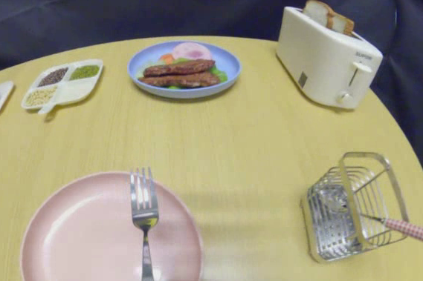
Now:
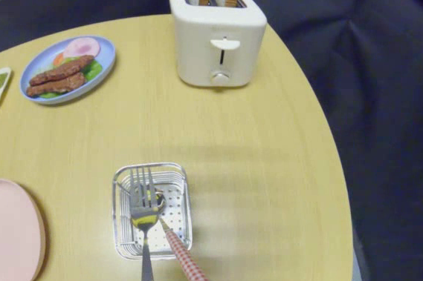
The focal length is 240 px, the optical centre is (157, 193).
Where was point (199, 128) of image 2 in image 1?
[335, 142]
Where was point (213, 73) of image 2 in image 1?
[341, 93]
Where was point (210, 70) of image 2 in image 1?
[339, 90]
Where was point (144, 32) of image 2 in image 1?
[246, 49]
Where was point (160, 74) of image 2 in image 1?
[284, 90]
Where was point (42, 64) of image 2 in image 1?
[147, 59]
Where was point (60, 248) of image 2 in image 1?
[212, 273]
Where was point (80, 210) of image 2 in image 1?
[240, 221]
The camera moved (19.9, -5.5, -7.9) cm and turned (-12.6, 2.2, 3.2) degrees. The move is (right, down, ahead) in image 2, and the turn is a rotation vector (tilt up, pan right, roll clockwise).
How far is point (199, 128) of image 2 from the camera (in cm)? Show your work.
Same point in image 1: (335, 142)
Lens distortion: too large to triangulate
Estimated depth ≈ 35.5 cm
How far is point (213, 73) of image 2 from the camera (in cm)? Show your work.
Same point in image 1: (341, 93)
Lens distortion: too large to triangulate
Estimated depth ≈ 31.5 cm
